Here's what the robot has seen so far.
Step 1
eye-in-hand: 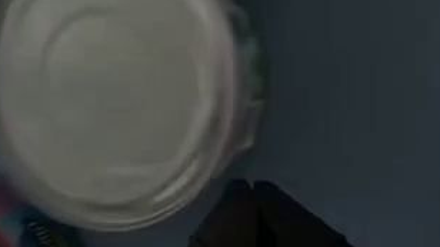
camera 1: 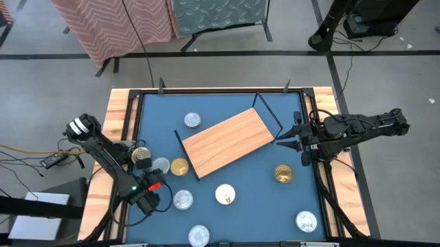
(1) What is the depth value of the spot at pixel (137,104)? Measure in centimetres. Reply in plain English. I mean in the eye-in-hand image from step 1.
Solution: 12.2 centimetres from the camera.
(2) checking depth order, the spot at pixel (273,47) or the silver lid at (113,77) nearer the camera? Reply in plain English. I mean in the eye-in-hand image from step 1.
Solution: Closer: the silver lid at (113,77)
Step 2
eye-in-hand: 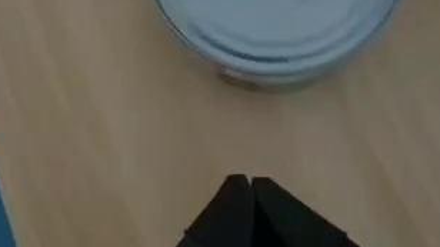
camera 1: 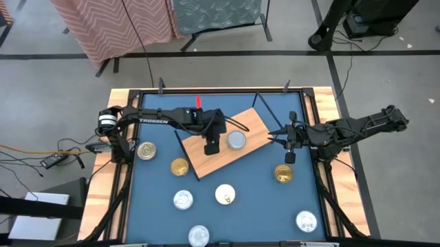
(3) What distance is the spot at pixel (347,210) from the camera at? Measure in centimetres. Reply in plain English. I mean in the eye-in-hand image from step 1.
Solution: The spot at pixel (347,210) sits about 15.1 centimetres away.
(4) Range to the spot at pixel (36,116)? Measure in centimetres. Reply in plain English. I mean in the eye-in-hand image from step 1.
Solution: The depth is 13.0 centimetres.
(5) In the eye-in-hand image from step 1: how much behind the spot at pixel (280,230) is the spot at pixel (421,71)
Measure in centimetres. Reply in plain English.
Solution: The spot at pixel (421,71) is farther by 6.0 centimetres.
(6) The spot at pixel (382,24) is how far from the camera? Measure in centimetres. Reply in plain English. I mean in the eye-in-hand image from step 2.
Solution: Roughly 14.9 centimetres from the viewpoint.
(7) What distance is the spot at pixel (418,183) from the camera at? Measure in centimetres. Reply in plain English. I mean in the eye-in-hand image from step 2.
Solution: I'd say 17.1 centimetres.
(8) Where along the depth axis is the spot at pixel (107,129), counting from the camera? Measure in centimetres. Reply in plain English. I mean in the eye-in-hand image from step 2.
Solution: Depth: 18.0 centimetres.
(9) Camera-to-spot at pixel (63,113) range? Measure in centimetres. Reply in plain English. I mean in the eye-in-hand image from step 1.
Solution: The depth is 12.8 centimetres.
